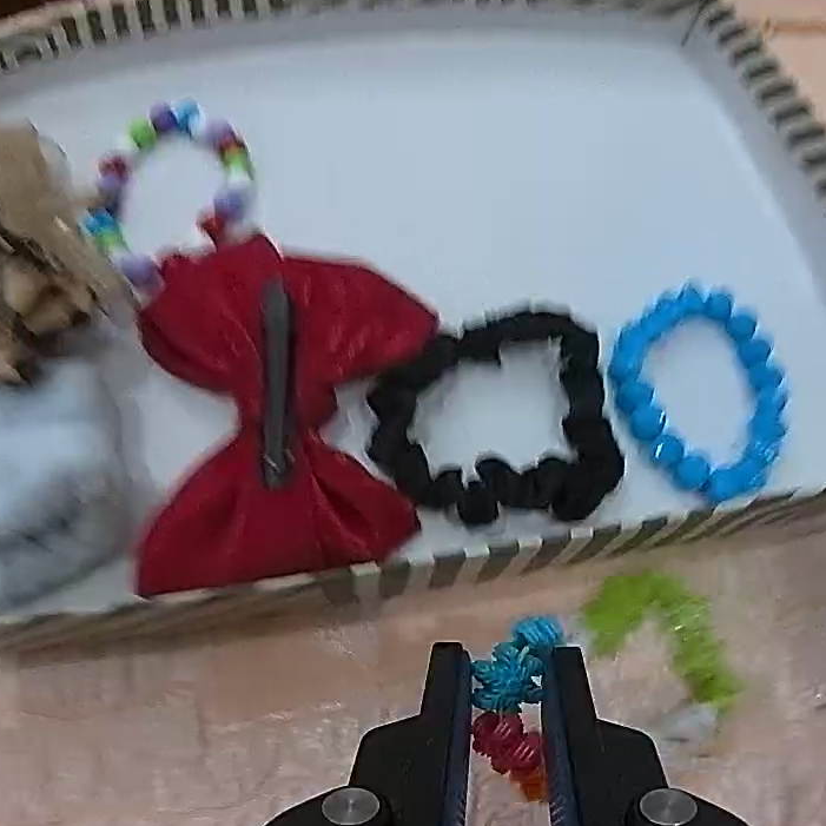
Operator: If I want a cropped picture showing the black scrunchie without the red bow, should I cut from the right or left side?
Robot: left
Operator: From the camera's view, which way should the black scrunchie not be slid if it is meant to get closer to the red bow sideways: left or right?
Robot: right
